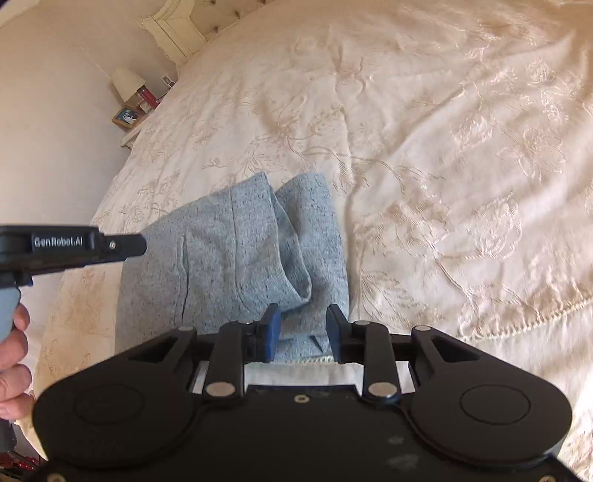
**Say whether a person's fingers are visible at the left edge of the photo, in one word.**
Yes

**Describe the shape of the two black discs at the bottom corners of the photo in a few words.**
Round and flat

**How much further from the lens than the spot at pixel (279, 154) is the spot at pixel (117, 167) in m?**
1.158

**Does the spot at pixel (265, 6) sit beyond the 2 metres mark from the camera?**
No.

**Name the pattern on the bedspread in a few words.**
Embroidered flowers and vines

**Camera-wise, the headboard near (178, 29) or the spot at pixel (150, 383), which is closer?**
spot at pixel (150, 383)

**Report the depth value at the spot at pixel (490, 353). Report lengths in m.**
0.139

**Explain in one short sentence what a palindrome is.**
A palindrome is a word or phrase that reads the same forwards and backwards.

